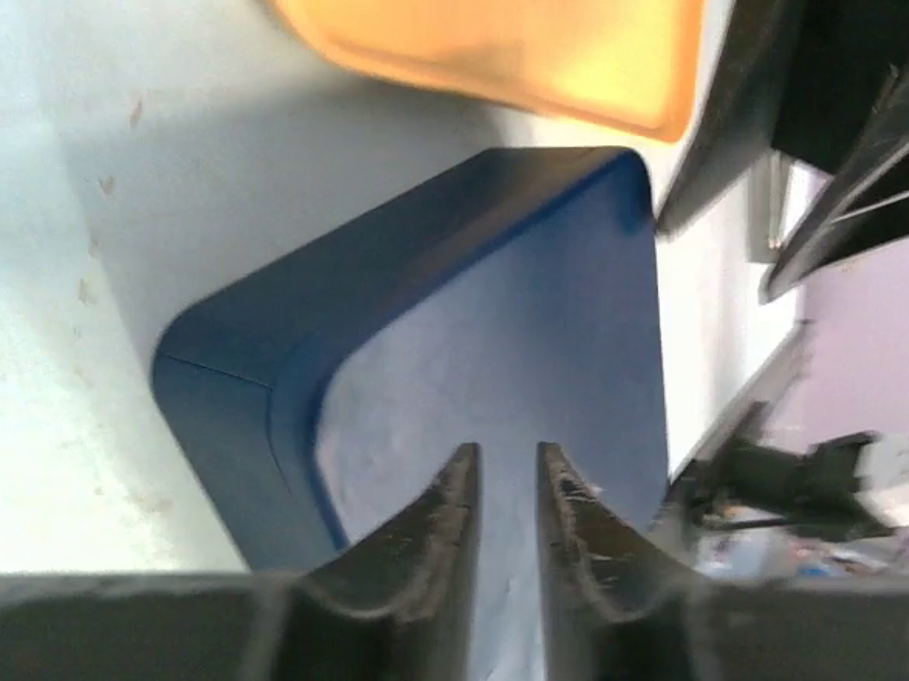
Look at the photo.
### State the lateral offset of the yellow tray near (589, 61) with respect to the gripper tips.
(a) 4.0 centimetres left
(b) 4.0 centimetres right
b

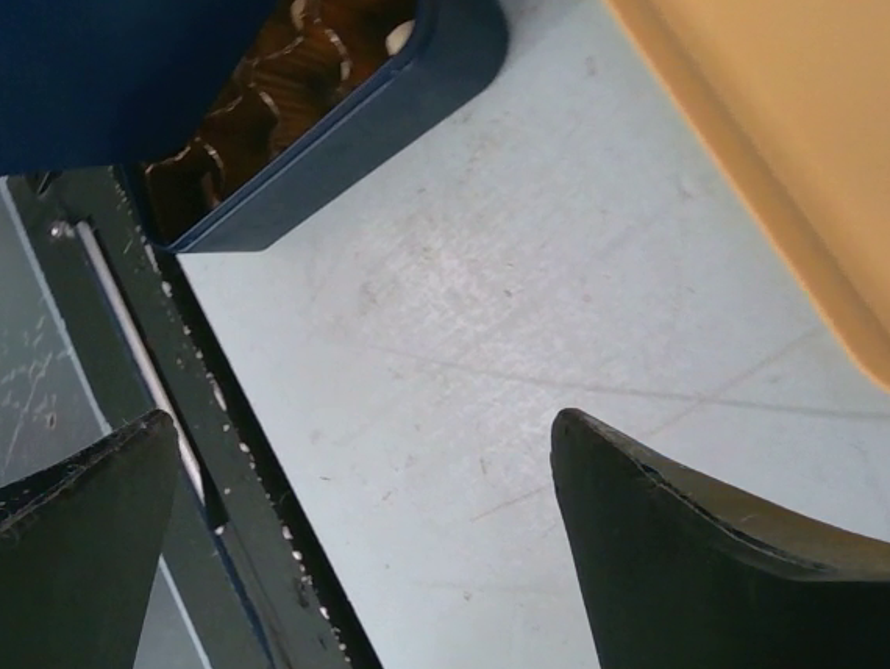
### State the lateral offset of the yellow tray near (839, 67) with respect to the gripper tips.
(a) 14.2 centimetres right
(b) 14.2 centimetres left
a

